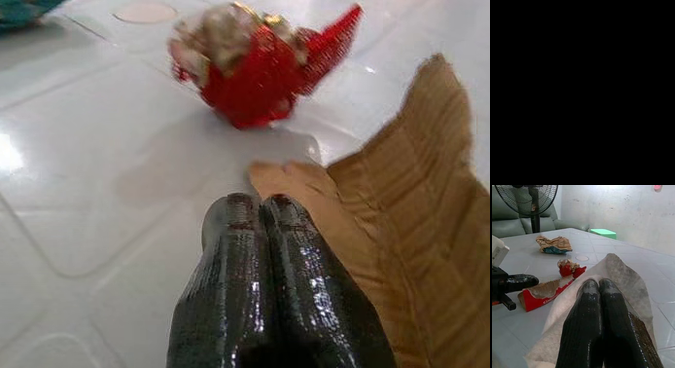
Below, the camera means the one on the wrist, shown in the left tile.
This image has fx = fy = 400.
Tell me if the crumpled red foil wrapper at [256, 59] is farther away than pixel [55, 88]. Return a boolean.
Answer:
False
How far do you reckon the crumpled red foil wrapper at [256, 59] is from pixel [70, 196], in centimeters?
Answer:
9.3 cm.
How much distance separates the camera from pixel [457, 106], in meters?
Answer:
0.122 m.
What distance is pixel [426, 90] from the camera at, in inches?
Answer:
5.4 in.
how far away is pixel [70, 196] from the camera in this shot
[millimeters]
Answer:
147 mm.
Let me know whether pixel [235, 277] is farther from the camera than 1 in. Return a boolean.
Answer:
True
